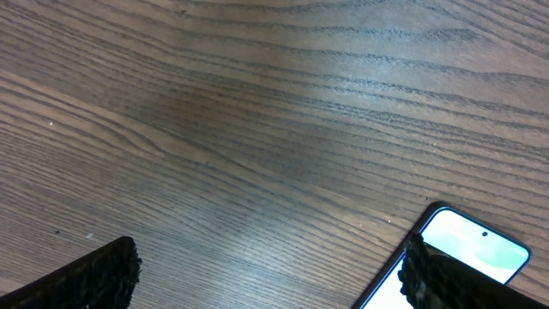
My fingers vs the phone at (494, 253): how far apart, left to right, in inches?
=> 6 in right
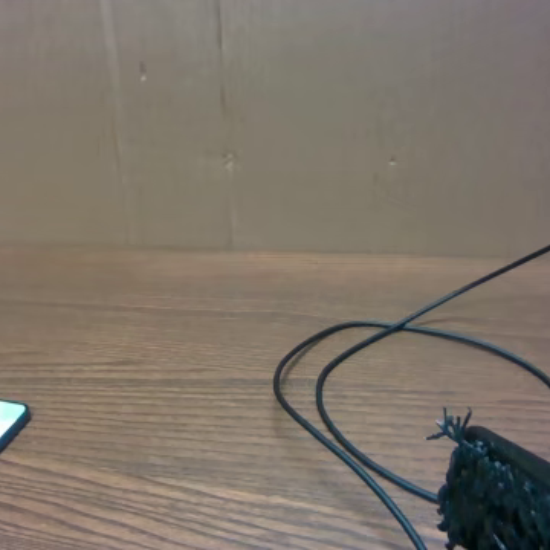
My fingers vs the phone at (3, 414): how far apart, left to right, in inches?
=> 6 in left
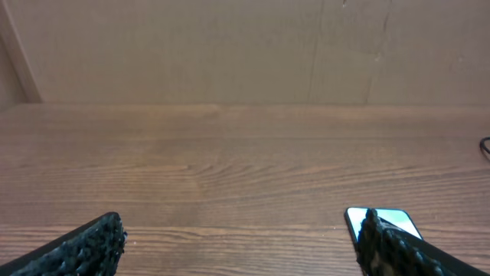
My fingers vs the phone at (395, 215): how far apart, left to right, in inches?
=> 7 in right
